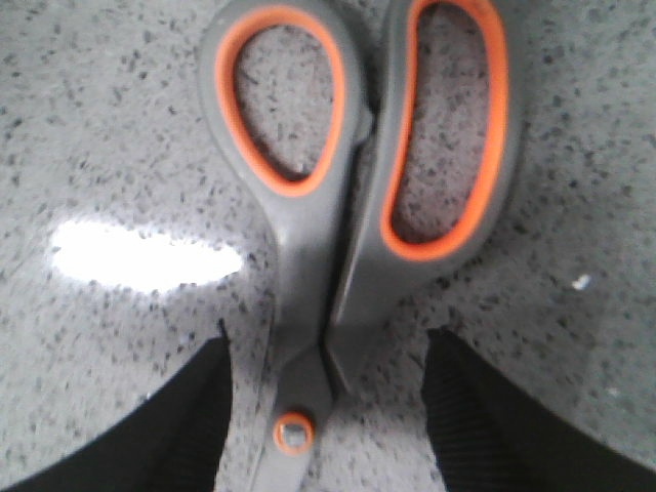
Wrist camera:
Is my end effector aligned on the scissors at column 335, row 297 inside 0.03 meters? yes
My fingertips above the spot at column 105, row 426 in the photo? Yes.
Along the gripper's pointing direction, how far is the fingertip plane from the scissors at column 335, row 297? The scissors at column 335, row 297: 1.4 centimeters.
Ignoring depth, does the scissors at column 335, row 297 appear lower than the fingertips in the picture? No.
